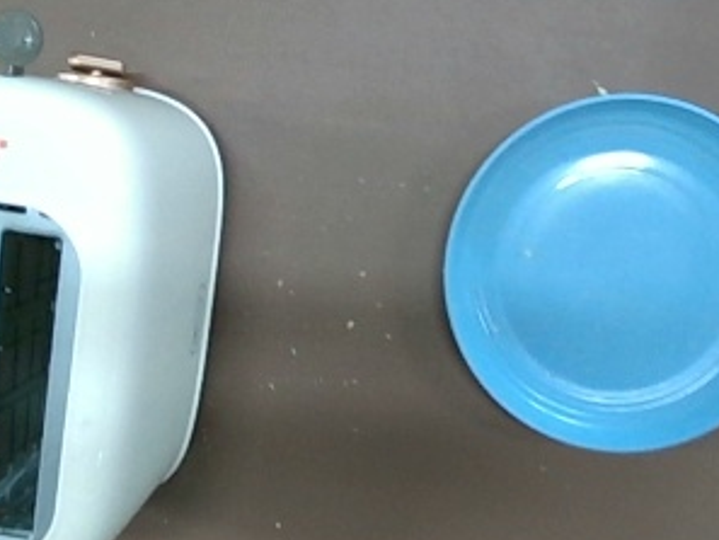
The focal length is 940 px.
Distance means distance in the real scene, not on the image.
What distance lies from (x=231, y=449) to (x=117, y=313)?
19.4 cm

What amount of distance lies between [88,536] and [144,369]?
7.3 cm

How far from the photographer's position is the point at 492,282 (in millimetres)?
531

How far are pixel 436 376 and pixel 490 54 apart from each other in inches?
7.39

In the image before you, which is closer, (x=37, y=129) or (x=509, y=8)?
(x=37, y=129)

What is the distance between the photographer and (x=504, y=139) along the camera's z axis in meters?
0.528

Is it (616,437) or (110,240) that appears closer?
(110,240)

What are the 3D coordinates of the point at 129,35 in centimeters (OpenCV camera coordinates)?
(-13.0, -13.4, 53.1)

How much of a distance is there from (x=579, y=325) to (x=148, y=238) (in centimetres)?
25.7

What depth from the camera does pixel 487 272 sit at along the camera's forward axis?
52.9 centimetres

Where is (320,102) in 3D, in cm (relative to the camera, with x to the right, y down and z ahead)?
(-2.2, -9.5, 53.1)

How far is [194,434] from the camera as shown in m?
0.562

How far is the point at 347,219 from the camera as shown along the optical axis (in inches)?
21.24

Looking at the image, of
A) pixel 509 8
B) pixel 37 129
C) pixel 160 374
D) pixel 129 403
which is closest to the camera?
pixel 37 129

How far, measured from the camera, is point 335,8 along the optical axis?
0.523 metres

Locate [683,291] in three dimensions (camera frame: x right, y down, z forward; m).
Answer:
(0.185, 0.012, 0.526)

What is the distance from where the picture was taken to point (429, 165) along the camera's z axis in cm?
53.3

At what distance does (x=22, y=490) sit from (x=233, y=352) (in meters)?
0.148

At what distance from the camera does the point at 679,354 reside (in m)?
0.531

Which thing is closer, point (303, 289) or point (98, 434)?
point (98, 434)

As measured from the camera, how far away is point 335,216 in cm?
54.0

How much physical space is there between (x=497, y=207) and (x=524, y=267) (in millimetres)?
39

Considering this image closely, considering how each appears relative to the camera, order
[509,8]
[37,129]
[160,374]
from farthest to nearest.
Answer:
[509,8] → [160,374] → [37,129]
